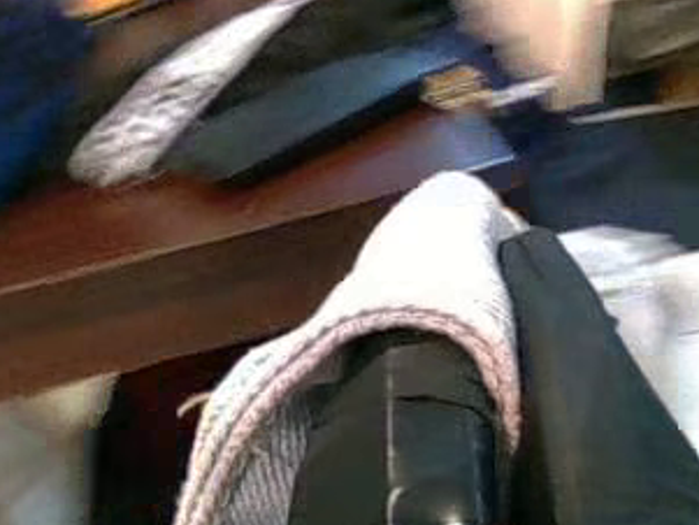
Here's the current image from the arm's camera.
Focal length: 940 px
Query: Which of the spot at pixel (391, 519) and the spot at pixel (340, 56) is at the front, depth-wise?
Result: The spot at pixel (391, 519) is closer to the camera.
Query: Let me know the depth of the spot at pixel (207, 54). Round it.
Result: The depth is 58 cm.
Query: Work out how far the spot at pixel (512, 114) is from the camera's viewpoint. Round it.
Result: 55 cm or so.
